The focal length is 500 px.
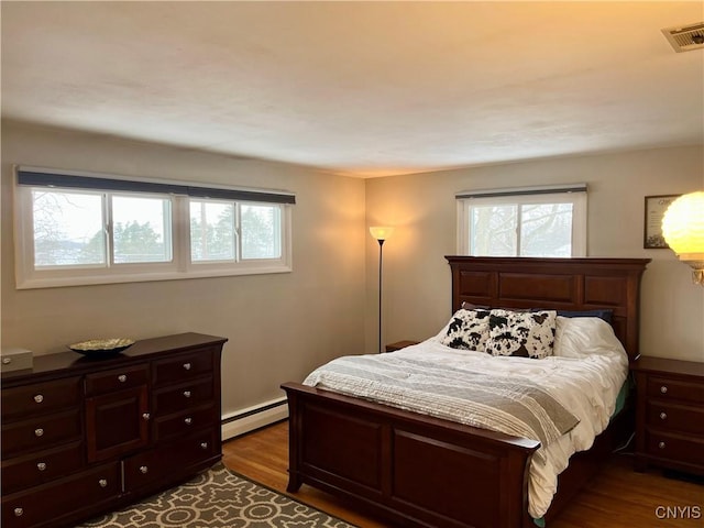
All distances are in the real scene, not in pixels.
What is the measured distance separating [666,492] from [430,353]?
1.72 metres

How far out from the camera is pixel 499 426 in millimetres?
2477

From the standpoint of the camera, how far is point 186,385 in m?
3.39

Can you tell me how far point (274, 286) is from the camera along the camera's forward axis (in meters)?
4.55

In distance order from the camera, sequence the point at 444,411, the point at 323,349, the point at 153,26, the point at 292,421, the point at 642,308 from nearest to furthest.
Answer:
the point at 153,26 < the point at 444,411 < the point at 292,421 < the point at 642,308 < the point at 323,349

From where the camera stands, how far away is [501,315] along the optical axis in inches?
159

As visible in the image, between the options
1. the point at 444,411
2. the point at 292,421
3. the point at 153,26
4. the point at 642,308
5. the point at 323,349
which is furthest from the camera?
the point at 323,349

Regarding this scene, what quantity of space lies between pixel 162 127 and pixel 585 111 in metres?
2.46

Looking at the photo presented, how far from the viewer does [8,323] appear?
2.98 m

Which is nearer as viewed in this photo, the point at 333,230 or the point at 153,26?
the point at 153,26

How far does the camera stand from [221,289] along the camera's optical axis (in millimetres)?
4129

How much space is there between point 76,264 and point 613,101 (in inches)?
131

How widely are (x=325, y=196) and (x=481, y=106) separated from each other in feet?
8.58

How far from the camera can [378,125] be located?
3049 mm

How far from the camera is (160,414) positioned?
3250mm

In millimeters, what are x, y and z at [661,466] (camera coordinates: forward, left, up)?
(3418, -2101, -1377)

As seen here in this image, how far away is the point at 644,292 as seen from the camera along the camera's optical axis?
153 inches

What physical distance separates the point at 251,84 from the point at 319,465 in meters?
2.28

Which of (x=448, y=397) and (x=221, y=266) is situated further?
(x=221, y=266)

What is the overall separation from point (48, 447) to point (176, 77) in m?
2.09

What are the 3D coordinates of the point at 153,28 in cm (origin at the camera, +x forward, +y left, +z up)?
(166, 65, 78)

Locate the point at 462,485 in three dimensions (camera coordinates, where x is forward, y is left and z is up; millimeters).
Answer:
(2535, -556, -1116)

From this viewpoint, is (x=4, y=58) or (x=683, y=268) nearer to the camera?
(x=4, y=58)
